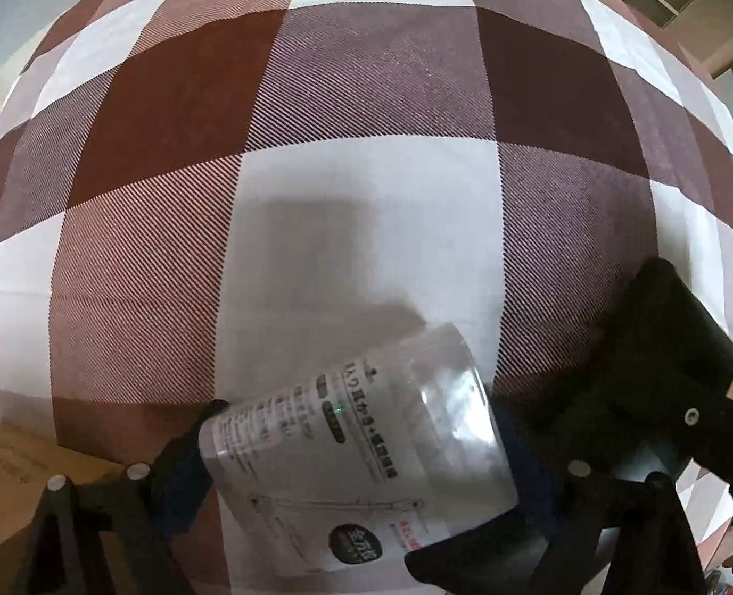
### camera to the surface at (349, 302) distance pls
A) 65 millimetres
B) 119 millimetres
B

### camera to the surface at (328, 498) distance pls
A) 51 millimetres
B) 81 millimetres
B

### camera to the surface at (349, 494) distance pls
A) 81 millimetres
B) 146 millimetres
A

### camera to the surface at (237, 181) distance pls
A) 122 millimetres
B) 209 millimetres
A

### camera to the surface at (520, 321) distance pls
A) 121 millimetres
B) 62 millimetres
A

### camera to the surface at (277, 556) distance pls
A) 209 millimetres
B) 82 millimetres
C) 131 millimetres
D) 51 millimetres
B

